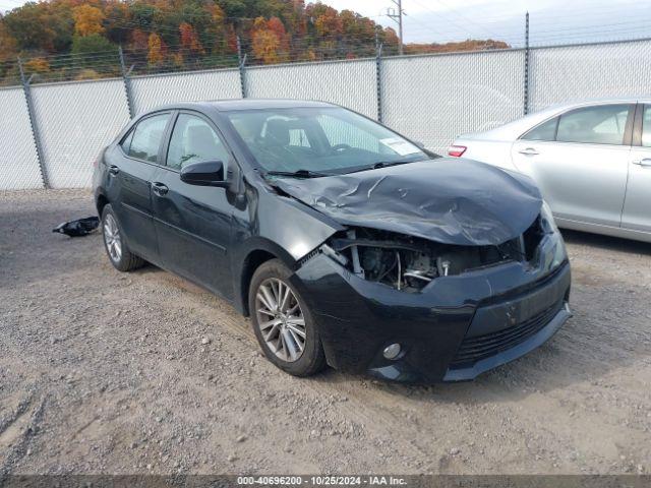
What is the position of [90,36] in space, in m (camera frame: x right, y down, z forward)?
(-14.19, -12.53, 35.16)

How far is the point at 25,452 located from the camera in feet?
9.73

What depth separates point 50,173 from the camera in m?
13.1

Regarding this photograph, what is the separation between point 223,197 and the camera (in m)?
3.89

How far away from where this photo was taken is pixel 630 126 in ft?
18.0

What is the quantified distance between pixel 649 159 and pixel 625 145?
0.91 feet

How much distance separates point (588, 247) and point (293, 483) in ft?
14.8

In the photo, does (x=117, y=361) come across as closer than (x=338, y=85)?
Yes

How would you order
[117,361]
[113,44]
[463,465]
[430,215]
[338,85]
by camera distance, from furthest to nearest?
[113,44] → [338,85] → [117,361] → [430,215] → [463,465]

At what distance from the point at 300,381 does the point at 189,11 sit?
35127 millimetres

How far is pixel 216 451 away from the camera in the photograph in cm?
289

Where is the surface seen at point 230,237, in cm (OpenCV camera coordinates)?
(-62, -4, 378)

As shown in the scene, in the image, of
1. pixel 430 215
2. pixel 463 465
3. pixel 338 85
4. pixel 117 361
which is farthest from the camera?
pixel 338 85

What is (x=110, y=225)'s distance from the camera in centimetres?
584

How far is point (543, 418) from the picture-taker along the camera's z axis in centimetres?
302

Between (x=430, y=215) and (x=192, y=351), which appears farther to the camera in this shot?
(x=192, y=351)

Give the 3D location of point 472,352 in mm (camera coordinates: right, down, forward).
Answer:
(778, 573, 3088)

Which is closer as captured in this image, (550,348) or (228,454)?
(228,454)

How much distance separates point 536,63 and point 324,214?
7.69 m

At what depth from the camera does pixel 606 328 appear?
13.2 feet

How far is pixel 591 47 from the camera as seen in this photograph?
912 centimetres

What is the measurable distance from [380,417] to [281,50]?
1298 cm

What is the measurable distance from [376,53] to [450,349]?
8630 mm
